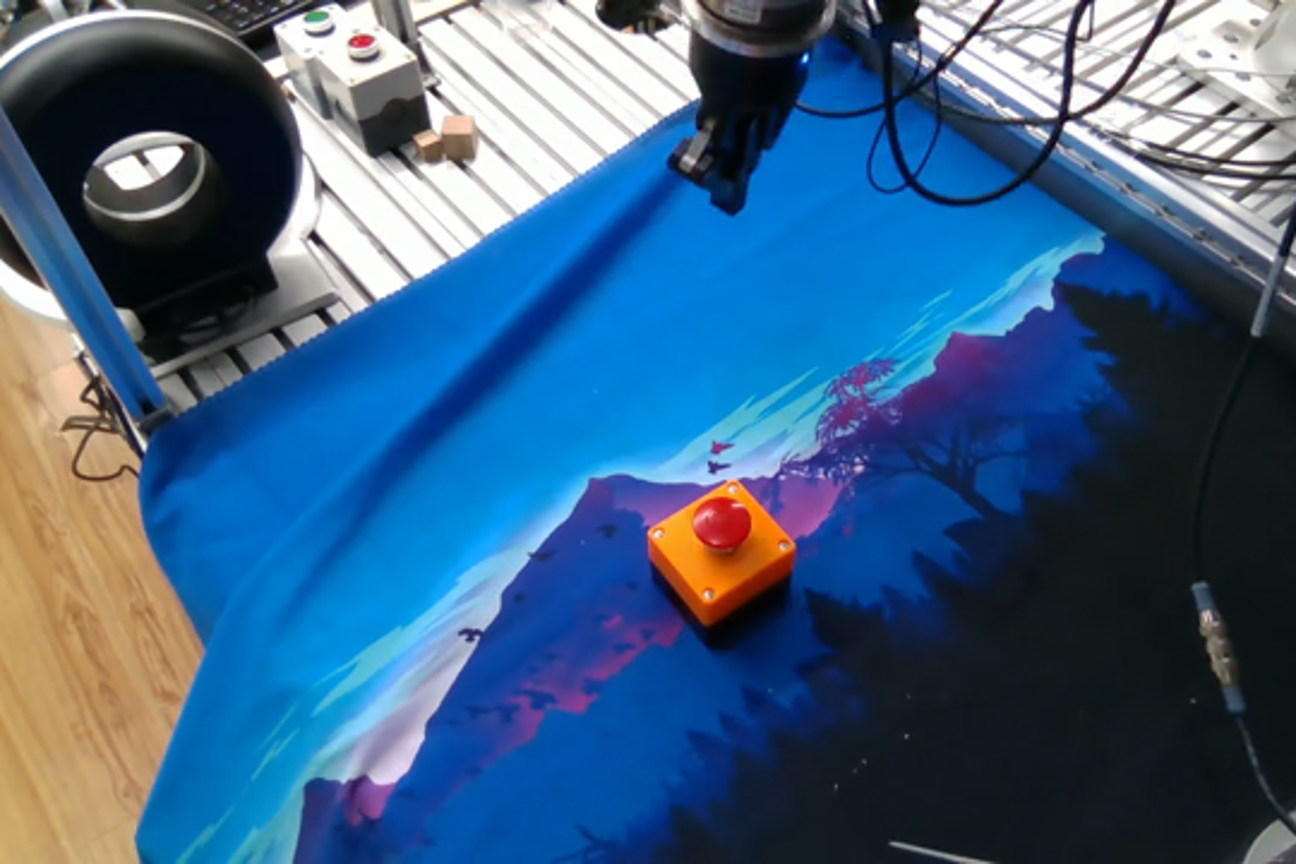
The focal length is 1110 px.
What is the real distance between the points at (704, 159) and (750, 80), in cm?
6.8
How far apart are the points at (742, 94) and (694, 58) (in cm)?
3.6
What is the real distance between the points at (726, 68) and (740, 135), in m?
0.07
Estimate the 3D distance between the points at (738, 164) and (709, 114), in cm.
5.7
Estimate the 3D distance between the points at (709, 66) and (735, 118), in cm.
4.5
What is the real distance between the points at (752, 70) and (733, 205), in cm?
15.0
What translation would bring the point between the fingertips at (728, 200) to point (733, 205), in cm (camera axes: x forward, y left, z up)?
-1.2, -0.3, -0.6
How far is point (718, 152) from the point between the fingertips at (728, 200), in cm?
5.1
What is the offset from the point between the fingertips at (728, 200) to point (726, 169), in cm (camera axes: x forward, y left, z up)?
-5.6, 0.1, 0.9
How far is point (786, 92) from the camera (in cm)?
65.7
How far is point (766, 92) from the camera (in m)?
0.65
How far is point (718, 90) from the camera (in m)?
0.65
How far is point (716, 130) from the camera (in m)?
0.68
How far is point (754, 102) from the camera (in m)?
0.66
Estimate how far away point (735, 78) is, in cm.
64.1
